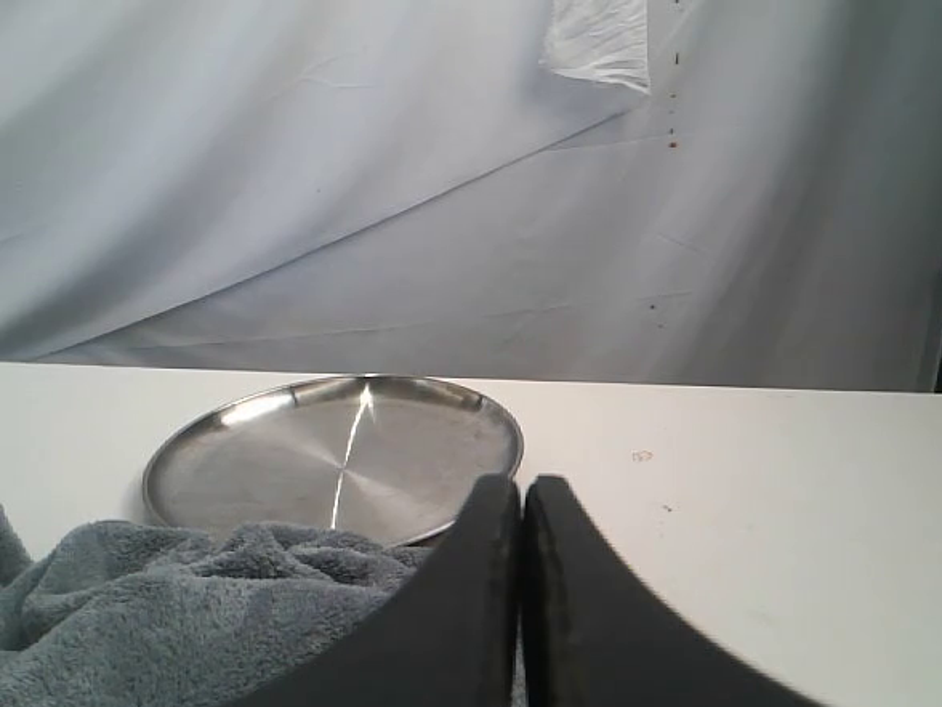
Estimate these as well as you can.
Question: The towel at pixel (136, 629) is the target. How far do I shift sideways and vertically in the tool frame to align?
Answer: 13.9 cm left and 12.6 cm down

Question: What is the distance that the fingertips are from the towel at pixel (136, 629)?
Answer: Roughly 23.6 cm

